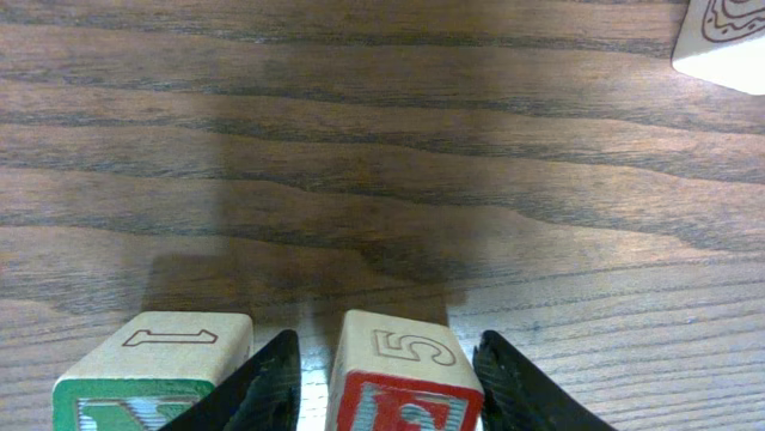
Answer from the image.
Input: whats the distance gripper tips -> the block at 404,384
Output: 2.0 cm
